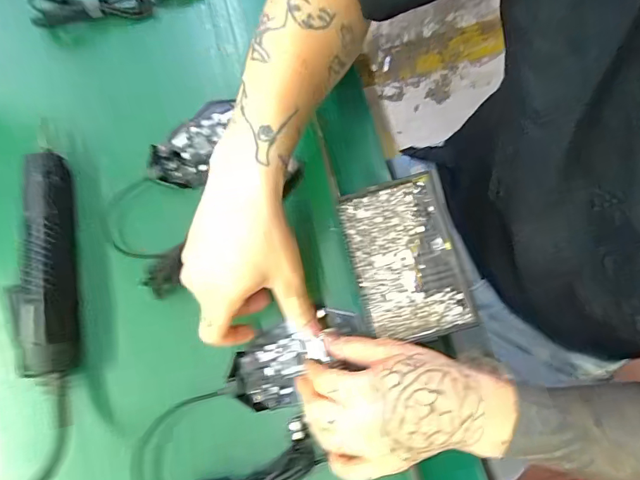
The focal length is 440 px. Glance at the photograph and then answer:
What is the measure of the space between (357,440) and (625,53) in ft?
0.91

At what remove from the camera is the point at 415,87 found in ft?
4.22

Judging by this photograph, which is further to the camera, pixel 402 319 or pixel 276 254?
pixel 402 319

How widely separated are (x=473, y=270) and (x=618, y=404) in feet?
0.72

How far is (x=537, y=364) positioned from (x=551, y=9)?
1.300 ft

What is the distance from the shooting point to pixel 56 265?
0.40 m

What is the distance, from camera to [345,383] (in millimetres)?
309

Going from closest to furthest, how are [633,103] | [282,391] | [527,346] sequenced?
1. [633,103]
2. [282,391]
3. [527,346]

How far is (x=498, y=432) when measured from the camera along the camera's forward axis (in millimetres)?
290

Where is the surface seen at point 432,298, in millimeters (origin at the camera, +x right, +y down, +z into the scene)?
(96, 50, 367)

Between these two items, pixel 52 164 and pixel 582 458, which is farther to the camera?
pixel 52 164

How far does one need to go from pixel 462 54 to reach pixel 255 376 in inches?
47.20

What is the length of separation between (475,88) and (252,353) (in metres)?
1.14

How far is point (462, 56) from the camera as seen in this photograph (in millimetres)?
1268

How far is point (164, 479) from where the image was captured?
1.191ft

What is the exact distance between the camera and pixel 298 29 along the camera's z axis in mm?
325

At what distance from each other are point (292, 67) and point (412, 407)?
0.825 ft

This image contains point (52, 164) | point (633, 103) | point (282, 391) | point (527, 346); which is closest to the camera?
point (633, 103)

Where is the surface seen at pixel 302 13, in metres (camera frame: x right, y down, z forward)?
(-0.012, -0.165, 0.325)

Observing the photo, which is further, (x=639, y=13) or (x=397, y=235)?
(x=397, y=235)

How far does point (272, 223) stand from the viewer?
0.31 meters

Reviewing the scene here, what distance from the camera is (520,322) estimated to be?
0.48 meters

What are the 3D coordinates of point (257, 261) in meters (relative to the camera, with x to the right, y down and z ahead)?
(-0.042, 0.015, 0.311)
